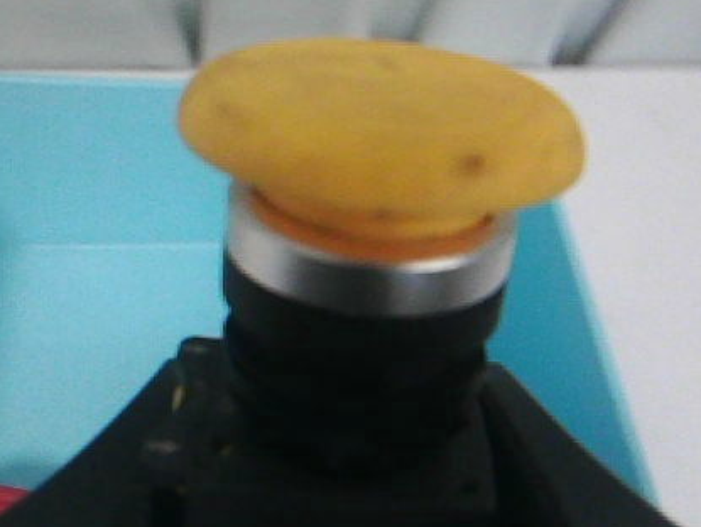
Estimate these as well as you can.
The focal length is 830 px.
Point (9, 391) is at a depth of 341 mm.
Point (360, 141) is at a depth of 80 mm.
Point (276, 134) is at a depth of 81 mm.
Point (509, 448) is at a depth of 98 mm.
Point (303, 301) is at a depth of 86 mm.
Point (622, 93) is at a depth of 506 mm.
